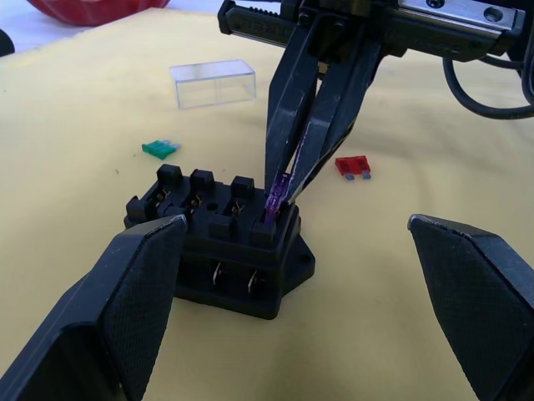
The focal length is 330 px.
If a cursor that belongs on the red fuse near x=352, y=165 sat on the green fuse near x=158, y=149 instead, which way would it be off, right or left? left
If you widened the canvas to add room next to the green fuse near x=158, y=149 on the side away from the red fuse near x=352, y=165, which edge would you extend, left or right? left
